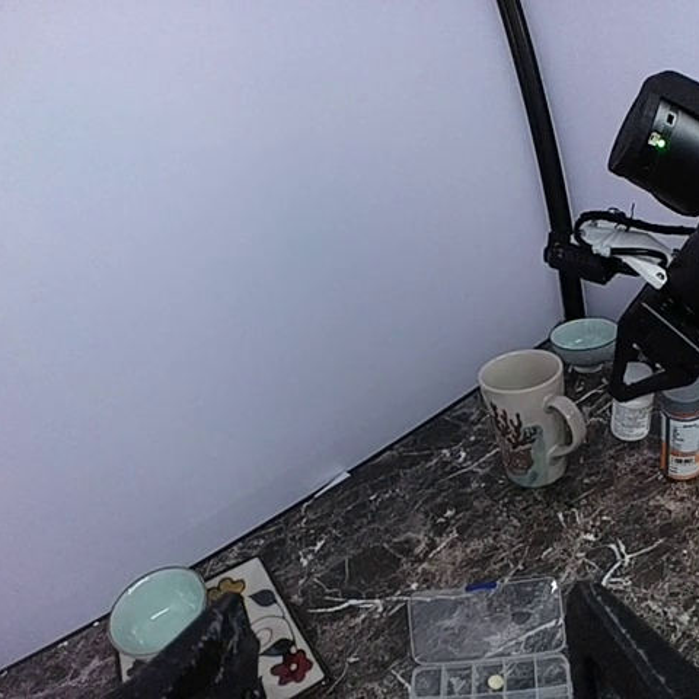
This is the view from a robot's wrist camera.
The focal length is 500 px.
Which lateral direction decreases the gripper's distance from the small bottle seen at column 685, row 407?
right
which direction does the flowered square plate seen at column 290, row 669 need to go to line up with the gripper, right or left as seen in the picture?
right
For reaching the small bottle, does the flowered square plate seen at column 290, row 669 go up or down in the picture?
up
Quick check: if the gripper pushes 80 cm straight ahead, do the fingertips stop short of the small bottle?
no
